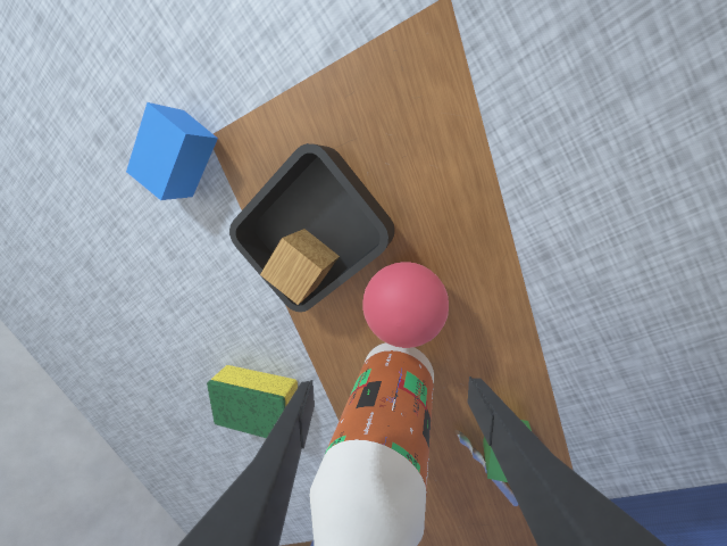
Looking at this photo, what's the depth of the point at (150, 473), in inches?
19.1 inches.
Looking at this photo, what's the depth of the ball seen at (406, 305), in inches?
8.0 inches.
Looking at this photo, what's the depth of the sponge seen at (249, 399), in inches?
12.5 inches.
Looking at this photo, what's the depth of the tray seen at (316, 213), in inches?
10.3 inches.
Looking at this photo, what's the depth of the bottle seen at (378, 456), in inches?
6.8 inches.
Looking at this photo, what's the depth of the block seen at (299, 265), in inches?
9.3 inches.
